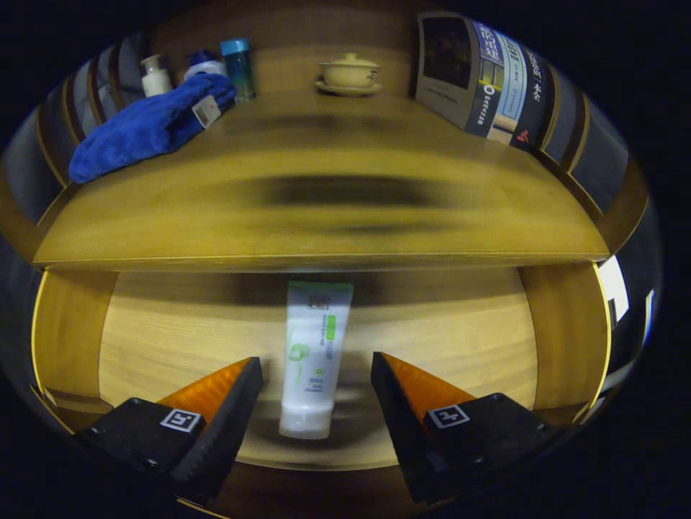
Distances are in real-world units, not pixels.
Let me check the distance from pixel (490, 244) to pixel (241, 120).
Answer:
Going straight from pixel (490, 244) to pixel (241, 120) covers 23.5 centimeters.
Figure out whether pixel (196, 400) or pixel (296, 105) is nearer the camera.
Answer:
The nearer to the camera, of pixel (296, 105) and pixel (196, 400), is pixel (196, 400).
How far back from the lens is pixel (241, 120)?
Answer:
Pixel (241, 120) has a depth from the camera of 17.5 centimeters.
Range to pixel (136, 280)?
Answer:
Looking through the camera, pixel (136, 280) is about 19.9 centimeters away.
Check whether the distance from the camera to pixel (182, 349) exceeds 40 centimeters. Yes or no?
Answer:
no
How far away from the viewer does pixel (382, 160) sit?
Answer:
Pixel (382, 160) appears at a camera distance of 12.5 centimeters.
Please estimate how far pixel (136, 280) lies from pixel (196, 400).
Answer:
The distance from pixel (136, 280) to pixel (196, 400) is 22.9 centimeters.
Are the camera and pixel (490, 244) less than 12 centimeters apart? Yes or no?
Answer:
yes
